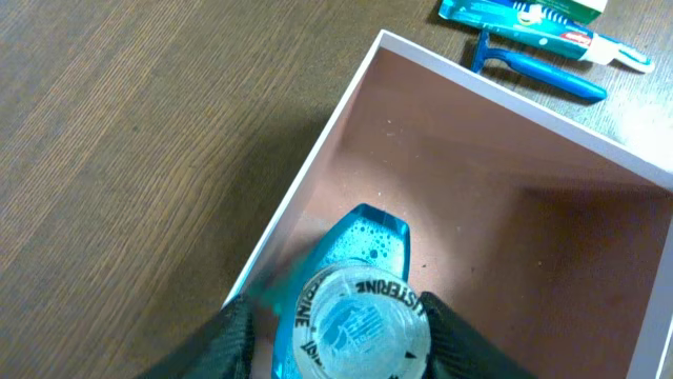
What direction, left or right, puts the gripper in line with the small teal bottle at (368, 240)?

I'm going with right.

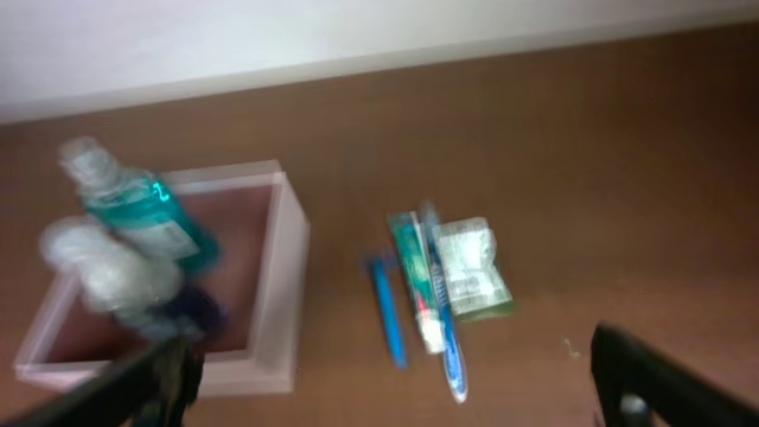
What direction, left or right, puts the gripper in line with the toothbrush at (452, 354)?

I'm going with right.

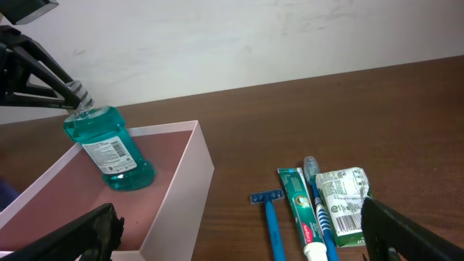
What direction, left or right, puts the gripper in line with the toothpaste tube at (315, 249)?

I'm going with right.

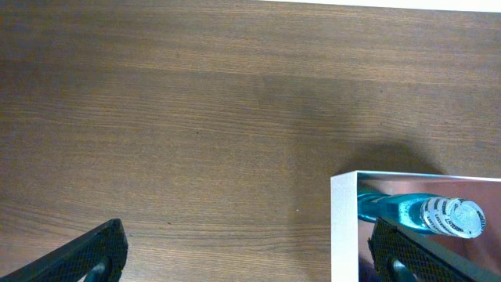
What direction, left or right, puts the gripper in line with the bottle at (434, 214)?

I'm going with right.

